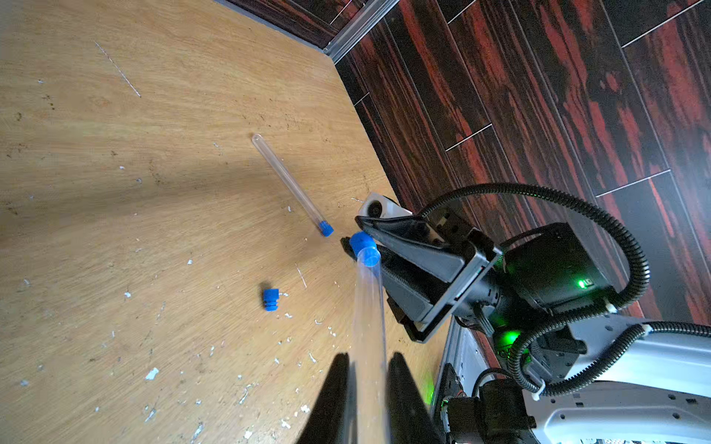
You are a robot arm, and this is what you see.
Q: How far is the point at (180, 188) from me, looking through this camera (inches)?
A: The camera is 9.3 inches from the point at (180, 188).
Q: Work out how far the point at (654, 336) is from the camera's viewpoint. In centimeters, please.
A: Close to 22.7 centimeters.
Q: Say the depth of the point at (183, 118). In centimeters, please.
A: Estimated at 26.4 centimeters.
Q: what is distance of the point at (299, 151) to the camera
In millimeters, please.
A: It's about 400 millimeters away.
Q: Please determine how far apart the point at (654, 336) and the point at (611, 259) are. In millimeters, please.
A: Looks like 399 millimeters.
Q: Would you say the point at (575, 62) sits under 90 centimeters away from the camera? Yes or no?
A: yes
